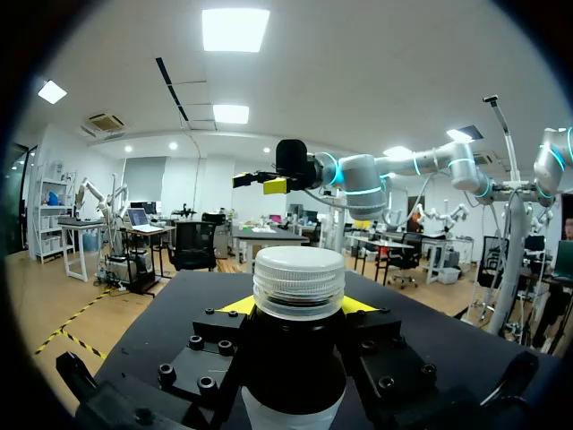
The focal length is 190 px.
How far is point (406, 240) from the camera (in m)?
3.023
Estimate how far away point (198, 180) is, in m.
3.475
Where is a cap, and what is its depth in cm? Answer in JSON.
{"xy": [300, 280], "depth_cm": 6.9}
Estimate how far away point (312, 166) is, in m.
0.420
